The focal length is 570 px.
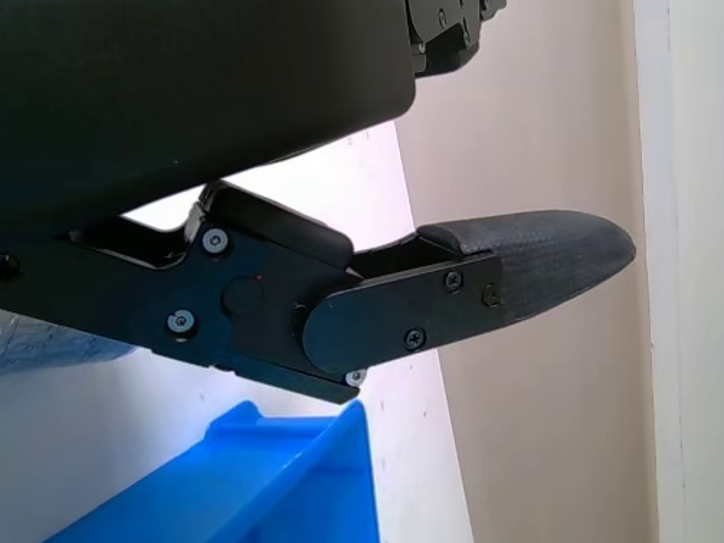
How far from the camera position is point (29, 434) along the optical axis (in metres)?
0.200

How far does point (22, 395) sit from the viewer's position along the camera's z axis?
0.647 ft

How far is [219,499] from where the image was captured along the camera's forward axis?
8.19 inches

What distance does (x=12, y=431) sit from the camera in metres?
0.194

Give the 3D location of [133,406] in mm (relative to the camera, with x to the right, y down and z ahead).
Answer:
(-96, 57, 241)

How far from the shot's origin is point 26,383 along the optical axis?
0.199 meters

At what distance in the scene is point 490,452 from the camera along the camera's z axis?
644 millimetres

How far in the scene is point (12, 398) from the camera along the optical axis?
194 millimetres

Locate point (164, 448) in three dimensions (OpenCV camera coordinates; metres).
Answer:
(-0.087, 0.078, 0.255)

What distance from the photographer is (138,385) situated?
0.245 meters

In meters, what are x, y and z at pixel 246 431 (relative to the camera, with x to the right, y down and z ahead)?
(-0.054, 0.075, 0.269)

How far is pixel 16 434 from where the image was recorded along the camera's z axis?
195mm
